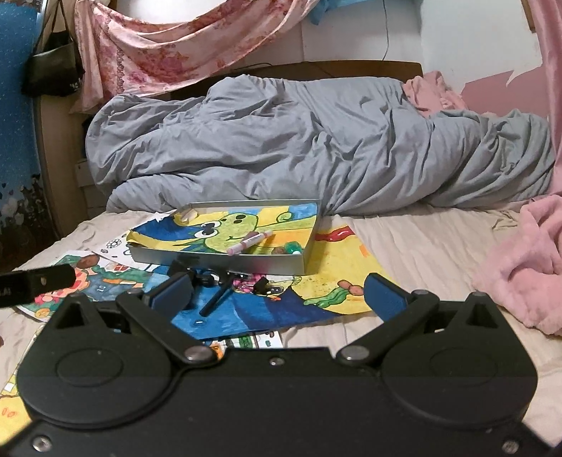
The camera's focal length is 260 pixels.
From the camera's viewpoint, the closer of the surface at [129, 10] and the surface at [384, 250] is the surface at [384, 250].
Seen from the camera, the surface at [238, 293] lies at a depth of 0.364 m.
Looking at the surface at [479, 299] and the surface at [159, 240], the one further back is the surface at [159, 240].
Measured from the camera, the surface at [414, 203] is 0.595 m away.
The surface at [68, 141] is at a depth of 1.010 m.
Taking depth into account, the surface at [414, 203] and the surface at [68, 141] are 1.568 m apart.
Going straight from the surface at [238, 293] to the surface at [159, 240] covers 0.265 m.
